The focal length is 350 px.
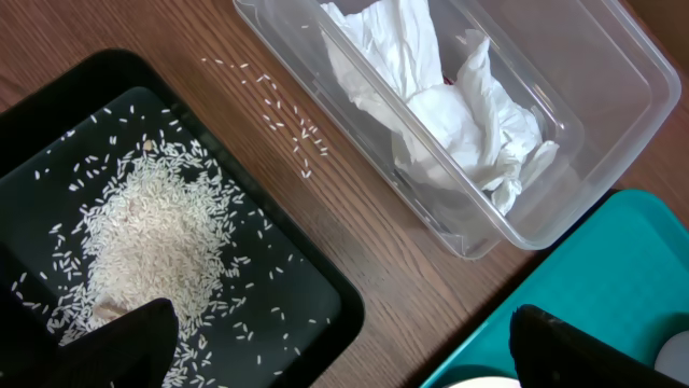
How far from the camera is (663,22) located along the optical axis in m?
0.38

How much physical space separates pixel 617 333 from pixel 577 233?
103 millimetres

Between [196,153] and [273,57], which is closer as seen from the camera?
[196,153]

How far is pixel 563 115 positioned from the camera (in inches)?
13.41

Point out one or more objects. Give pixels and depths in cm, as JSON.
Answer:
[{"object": "table", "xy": [361, 220], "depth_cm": 30.0}, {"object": "tub", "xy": [586, 151], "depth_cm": 33.0}]

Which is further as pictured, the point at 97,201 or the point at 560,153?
the point at 560,153

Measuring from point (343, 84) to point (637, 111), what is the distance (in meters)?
0.23

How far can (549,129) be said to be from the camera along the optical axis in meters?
0.34

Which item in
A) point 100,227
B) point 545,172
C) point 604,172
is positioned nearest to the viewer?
point 604,172

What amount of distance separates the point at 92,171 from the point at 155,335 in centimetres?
24.0

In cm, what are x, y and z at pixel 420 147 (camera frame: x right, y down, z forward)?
(5.3, -3.5, 24.9)

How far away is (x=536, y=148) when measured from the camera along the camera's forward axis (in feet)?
1.01

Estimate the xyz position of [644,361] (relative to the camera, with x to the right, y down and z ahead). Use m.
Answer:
(0.282, 0.157, 0.328)

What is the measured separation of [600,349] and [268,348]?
0.25m

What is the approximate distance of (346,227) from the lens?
29.7 centimetres

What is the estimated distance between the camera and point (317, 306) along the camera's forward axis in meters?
0.28

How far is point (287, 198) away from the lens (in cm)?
29.2

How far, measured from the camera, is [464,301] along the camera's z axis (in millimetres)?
305
